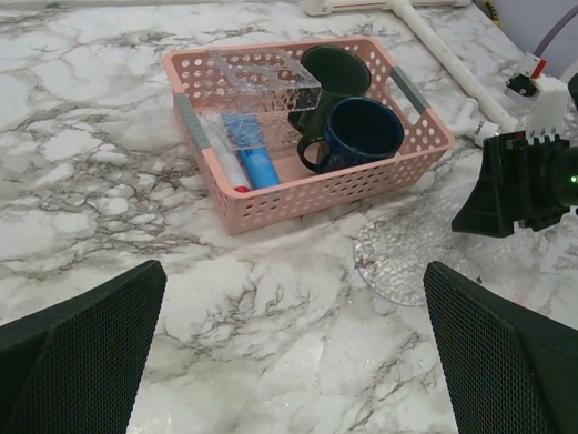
Query: I'm trying to figure out if the spot at pixel 363,160 or the spot at pixel 407,82 is closer to the camera. Which?
Result: The spot at pixel 363,160.
Query: So how far away from us is the spot at pixel 115,390 in this picture?
Result: 11.7 centimeters.
Query: Relative to the camera, is the spot at pixel 427,412 farther off than the spot at pixel 245,182?
Result: No.
Query: Estimate the distance that separates the spot at pixel 115,390 and the spot at pixel 407,82.
Result: 53.1 centimeters.
Query: I want to know how far the spot at pixel 51,149 is from the camera.
Result: 48.4 centimeters.
Query: How much distance separates the camera from the spot at pixel 469,204?
Result: 46.1 centimeters.
Query: Checking: how far is the spot at pixel 427,412 from the spot at pixel 51,149?
Result: 47.6 centimeters.
